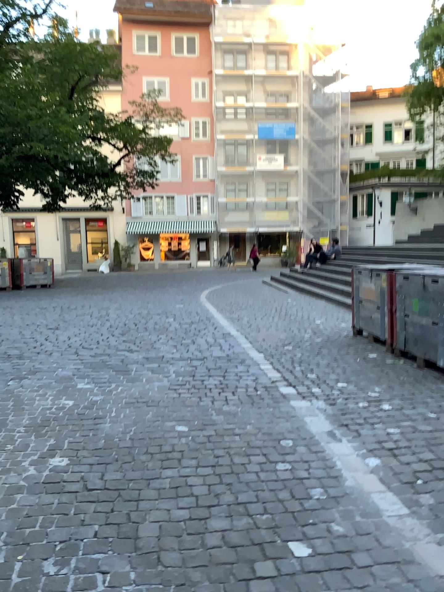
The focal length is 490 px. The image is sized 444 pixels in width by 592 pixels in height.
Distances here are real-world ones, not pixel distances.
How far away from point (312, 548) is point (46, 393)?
105 inches

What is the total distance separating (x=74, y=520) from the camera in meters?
2.25

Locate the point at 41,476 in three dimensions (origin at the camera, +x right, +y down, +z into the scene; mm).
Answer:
(-964, 1004, 2639)

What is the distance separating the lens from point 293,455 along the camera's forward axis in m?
2.94

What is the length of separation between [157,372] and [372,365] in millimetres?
2085

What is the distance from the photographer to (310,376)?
453 centimetres

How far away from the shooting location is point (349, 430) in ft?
10.9

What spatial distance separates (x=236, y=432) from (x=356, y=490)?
976 millimetres

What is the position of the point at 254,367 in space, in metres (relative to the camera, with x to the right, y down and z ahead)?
(0.33, 0.77, 4.85)

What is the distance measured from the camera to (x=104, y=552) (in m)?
2.02

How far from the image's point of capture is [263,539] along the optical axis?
6.98 feet

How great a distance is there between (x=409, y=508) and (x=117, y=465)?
1554 millimetres

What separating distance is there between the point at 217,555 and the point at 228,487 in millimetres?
533

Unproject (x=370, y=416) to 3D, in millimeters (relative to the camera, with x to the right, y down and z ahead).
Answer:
(1076, 915, 3549)

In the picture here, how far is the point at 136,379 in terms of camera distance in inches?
177

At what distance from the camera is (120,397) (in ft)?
13.0

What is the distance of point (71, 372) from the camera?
4621mm

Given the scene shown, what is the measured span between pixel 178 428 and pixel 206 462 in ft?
1.85
